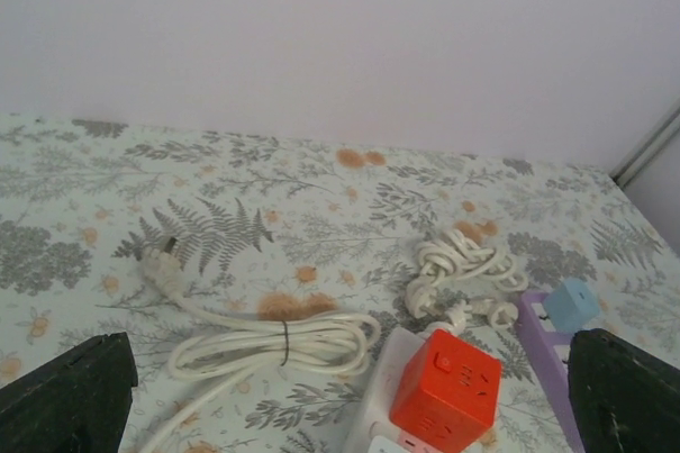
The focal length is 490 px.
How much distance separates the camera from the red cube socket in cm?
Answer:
35
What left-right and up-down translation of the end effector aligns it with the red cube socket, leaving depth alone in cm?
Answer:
7 right; 21 down
